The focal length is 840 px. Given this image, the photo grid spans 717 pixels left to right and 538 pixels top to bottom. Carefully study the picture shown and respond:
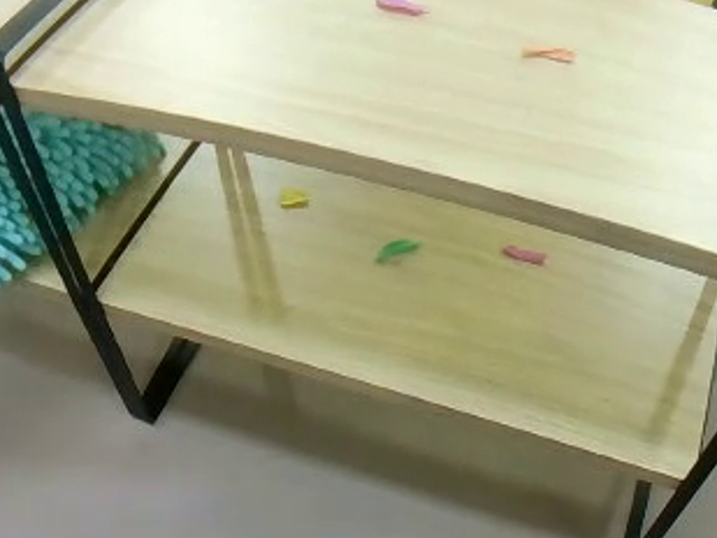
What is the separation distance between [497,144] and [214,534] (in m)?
0.389

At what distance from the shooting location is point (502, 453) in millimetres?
644

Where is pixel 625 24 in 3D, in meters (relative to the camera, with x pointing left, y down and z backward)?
(-0.141, -0.136, -0.426)

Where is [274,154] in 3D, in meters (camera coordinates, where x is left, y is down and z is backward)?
(0.038, -0.053, -0.381)

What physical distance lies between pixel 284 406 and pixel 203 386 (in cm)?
7.3

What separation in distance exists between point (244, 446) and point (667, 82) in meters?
0.426

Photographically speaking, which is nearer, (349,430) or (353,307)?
(353,307)

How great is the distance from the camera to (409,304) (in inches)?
20.99

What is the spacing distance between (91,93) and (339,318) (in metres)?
0.213

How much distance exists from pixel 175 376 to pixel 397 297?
252 millimetres

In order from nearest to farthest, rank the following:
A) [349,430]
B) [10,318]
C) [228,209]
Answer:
1. [228,209]
2. [349,430]
3. [10,318]

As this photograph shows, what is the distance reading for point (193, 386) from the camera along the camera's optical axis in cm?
69.1

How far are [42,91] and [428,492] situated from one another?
405 millimetres

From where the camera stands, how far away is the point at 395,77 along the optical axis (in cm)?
39.6

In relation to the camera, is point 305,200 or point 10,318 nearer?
point 305,200

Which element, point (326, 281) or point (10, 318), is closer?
point (326, 281)

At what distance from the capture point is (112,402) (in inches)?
26.86

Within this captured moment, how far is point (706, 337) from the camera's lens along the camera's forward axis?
512 millimetres

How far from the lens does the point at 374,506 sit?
0.618m

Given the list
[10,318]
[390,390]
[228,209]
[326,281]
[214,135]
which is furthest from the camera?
[10,318]

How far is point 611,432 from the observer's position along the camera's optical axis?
0.469 metres

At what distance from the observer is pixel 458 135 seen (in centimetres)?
36.8

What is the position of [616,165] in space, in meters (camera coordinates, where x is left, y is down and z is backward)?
(-0.112, -0.047, -0.356)
